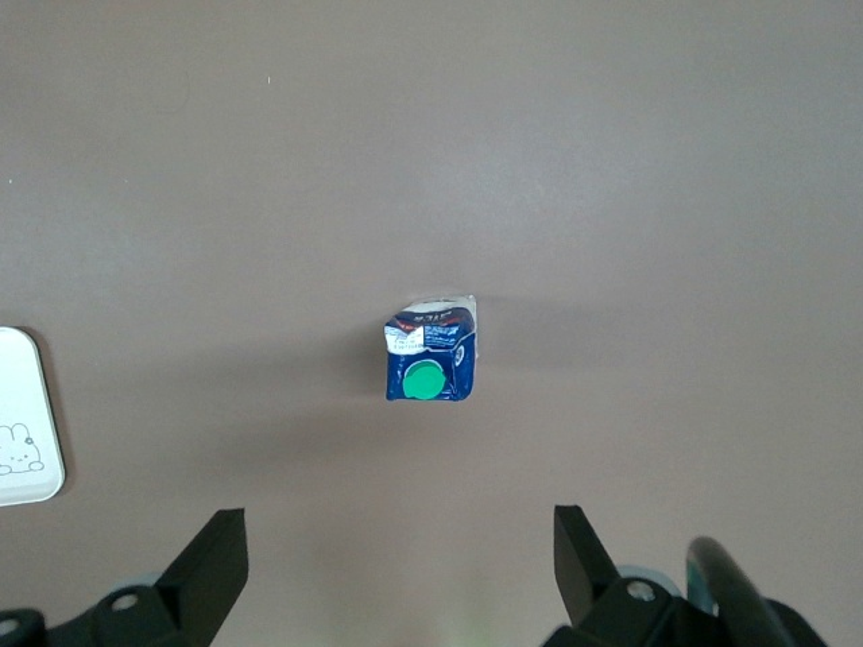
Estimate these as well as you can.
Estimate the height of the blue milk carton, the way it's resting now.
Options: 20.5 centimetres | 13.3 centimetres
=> 20.5 centimetres
